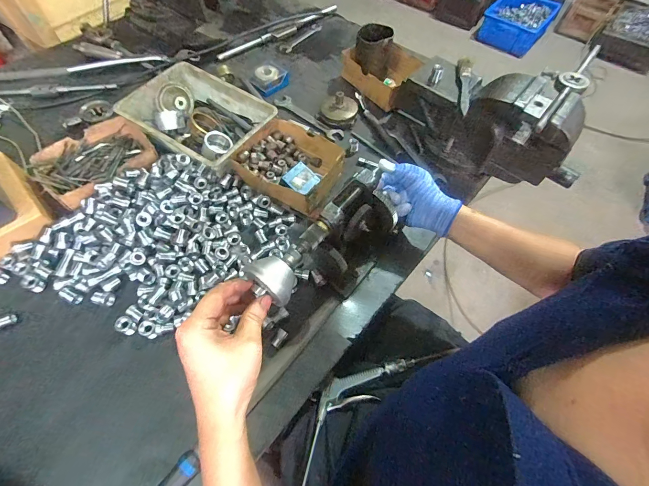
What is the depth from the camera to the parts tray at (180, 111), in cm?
62.0
